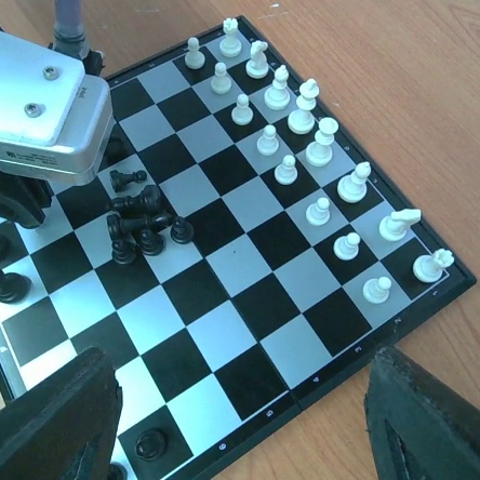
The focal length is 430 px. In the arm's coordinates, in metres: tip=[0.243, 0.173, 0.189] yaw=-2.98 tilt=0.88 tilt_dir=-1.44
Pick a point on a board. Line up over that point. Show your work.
Board: pixel (228, 331)
Where the gripper would land: (232, 397)
Offset right in the image ≈ -0.003 m
Offset up in the image ≈ 0.037 m
Image right, in the arm's axes = (cos(yaw), sin(yaw)) = (cos(-2.98), sin(-2.98)) = (-0.987, -0.161)
Image up, in the arm's axes = (-sin(yaw), cos(yaw)) = (0.161, -0.987)
Move = offset right × image right + offset up × image up = -0.003 × (-0.987, -0.161) + 0.037 × (0.161, -0.987) = (0.009, -0.036) m
New position = tip + move = (0.243, 0.173) + (0.009, -0.036) = (0.252, 0.137) m
Length of the move = √(0.009² + (-0.036)²) = 0.037 m
Lined up before moving (within 0.02 m)? 0.037 ≥ 0.02, so no
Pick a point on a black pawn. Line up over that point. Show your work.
Black pawn: pixel (183, 230)
Where the gripper would land: (232, 397)
Offset right in the image ≈ -0.034 m
Offset up in the image ≈ 0.099 m
Image right, in the arm's axes = (cos(yaw), sin(yaw)) = (cos(-2.98), sin(-2.98)) = (-0.987, -0.161)
Image up, in the arm's axes = (-sin(yaw), cos(yaw)) = (0.161, -0.987)
Move = offset right × image right + offset up × image up = -0.034 × (-0.987, -0.161) + 0.099 × (0.161, -0.987) = (0.049, -0.092) m
New position = tip + move = (0.243, 0.173) + (0.049, -0.092) = (0.292, 0.081) m
Length of the move = √(0.049² + (-0.092)²) = 0.104 m
Lined up before moving (within 0.02 m)? 0.104 ≥ 0.02, so no
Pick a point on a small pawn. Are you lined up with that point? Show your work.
Small pawn: pixel (427, 268)
Where the gripper would land: (232, 397)
Offset right in the image ≈ 0.122 m
Offset up in the image ≈ 0.074 m
Image right, in the arm's axes = (cos(yaw), sin(yaw)) = (cos(-2.98), sin(-2.98)) = (-0.987, -0.161)
Image up, in the arm's axes = (-sin(yaw), cos(yaw)) = (0.161, -0.987)
Move = offset right × image right + offset up × image up = 0.122 × (-0.987, -0.161) + 0.074 × (0.161, -0.987) = (-0.108, -0.093) m
New position = tip + move = (0.243, 0.173) + (-0.108, -0.093) = (0.135, 0.080) m
Length of the move = √((-0.108)² + (-0.093)²) = 0.143 m
Lined up (within 0.02 m)? 0.143 ≥ 0.02, so no
